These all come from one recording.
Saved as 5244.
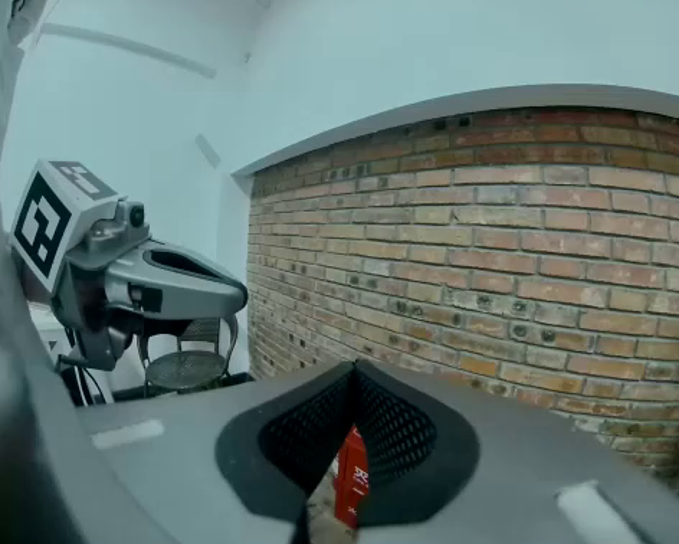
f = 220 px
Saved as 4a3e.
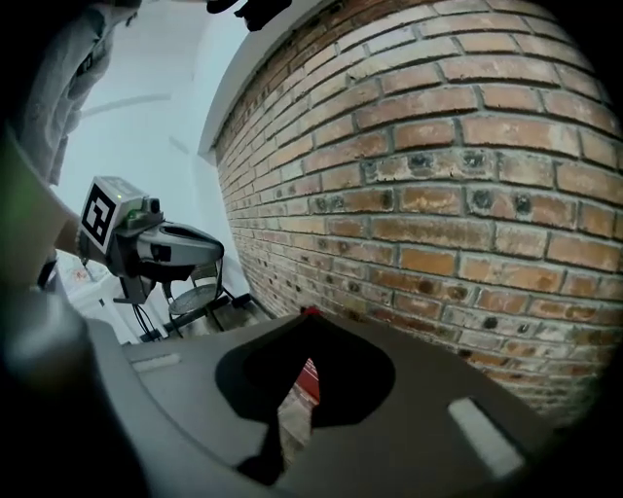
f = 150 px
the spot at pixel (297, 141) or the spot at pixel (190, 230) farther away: The spot at pixel (297, 141).
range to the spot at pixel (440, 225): 21.4 centimeters.
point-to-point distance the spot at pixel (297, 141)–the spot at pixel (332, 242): 31.9 centimeters.
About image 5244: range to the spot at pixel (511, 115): 40.3 centimeters.
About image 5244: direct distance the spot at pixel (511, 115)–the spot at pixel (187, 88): 167.3 centimeters.
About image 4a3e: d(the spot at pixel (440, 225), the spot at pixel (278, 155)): 50.1 centimeters.
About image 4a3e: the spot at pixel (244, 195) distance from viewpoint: 74.9 centimeters.
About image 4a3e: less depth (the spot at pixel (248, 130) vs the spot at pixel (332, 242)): The spot at pixel (332, 242).
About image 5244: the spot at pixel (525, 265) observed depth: 43.6 centimeters.
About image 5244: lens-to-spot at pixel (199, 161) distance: 109.4 centimeters.
